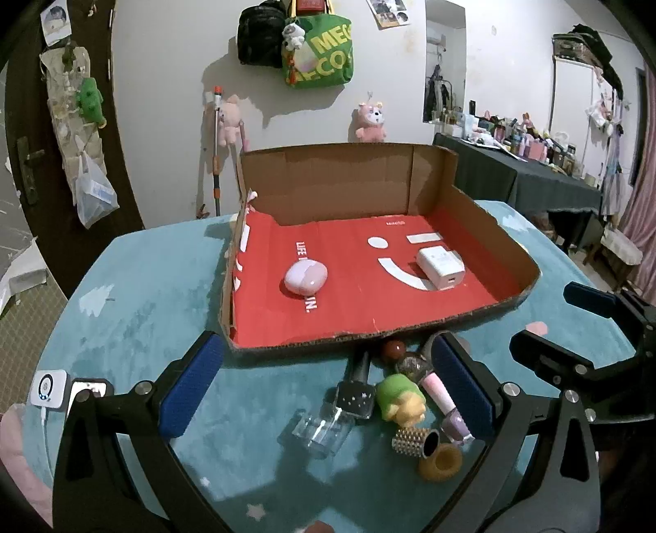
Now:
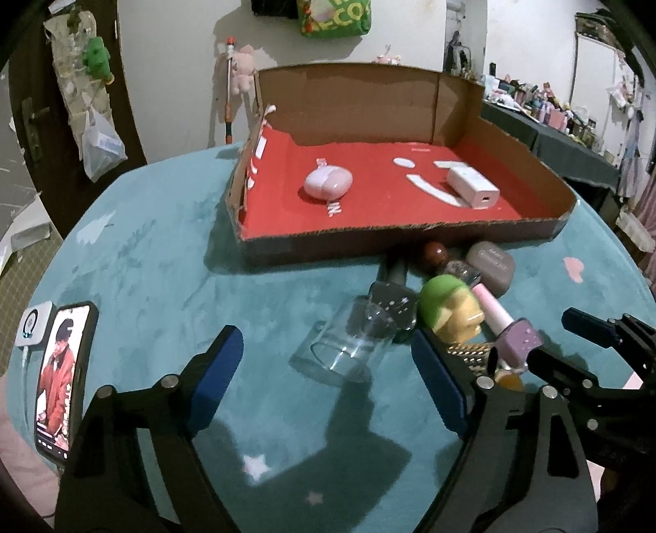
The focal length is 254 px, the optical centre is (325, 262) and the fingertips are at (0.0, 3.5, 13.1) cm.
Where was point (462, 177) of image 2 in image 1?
[429, 261]
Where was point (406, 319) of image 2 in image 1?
[364, 409]
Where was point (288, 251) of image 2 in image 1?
[271, 352]
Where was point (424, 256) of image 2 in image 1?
[385, 353]
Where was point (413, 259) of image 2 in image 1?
[376, 353]
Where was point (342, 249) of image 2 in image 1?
[316, 351]
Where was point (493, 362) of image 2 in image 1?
[432, 442]
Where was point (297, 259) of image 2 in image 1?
[279, 356]
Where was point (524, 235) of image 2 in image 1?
[485, 313]
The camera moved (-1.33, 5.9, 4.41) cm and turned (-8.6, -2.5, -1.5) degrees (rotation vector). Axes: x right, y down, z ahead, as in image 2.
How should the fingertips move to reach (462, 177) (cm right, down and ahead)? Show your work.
Match in image 1: (429, 261)
Lens distortion: too large to triangulate
Depth ≈ 26.4 cm
Right of the camera ≈ 16.6 cm
Down from the camera ≈ -10.3 cm
Offset = (right, down, depth) − fingertips = (16.6, -10.3, 26.4) − (0.0, 3.5, 13.1) = (16.6, -13.8, 13.3) cm
Between the fingers? no
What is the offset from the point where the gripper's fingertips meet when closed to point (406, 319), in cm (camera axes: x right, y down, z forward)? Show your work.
Match in image 1: (364, 409)
Lens distortion: too large to triangulate
Depth ≈ 15.1 cm
Right of the camera ≈ 5.1 cm
Down from the camera ≈ 3.6 cm
Offset = (right, down, depth) − fingertips = (5.1, 3.6, 15.1) − (0.0, 3.5, 13.1) = (5.1, 0.1, 2.0) cm
Between the fingers? no
